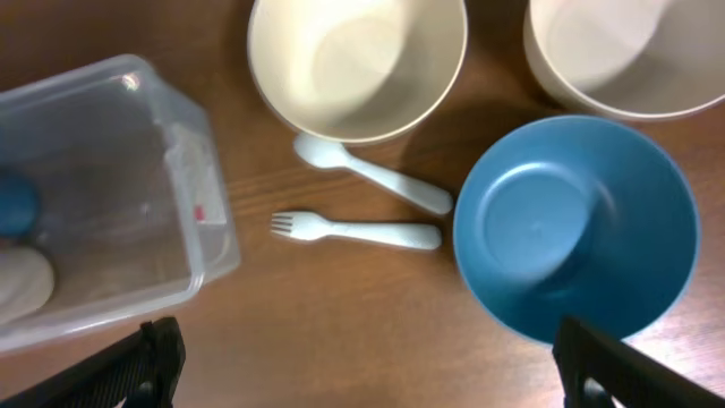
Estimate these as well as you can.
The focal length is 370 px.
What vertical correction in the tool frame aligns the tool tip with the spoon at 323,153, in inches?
The up/down offset of the spoon at 323,153 from the tool axis, in the gripper's own frame, is 1.2 in down.
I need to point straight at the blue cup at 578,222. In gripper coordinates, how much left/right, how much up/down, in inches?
Aligning the claw with the blue cup at 578,222 in gripper coordinates takes 7.5 in right and 3.0 in down.
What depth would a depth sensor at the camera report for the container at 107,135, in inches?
The container at 107,135 lies at roughly 14.8 in from the camera.
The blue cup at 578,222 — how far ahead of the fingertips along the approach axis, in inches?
Projected onto the approach axis, the distance from the fingertips to the blue cup at 578,222 comes to 8.4 in.
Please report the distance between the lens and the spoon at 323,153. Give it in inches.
In camera coordinates, the spoon at 323,153 has a depth of 13.6 in.
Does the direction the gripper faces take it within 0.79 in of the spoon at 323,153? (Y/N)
N
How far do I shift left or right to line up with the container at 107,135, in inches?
The left-right offset of the container at 107,135 with respect to the end effector is 10.3 in left.
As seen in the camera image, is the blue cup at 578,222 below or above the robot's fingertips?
In the camera image, the blue cup at 578,222 is above the robot's fingertips.
